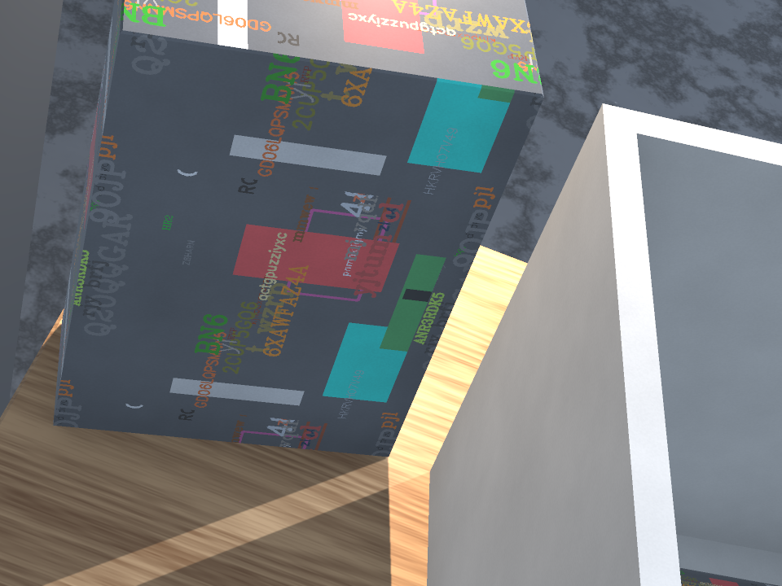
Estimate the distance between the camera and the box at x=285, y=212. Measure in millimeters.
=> 588
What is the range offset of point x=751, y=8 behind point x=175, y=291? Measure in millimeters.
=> 1972
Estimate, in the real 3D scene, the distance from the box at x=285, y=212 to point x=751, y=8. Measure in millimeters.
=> 2136
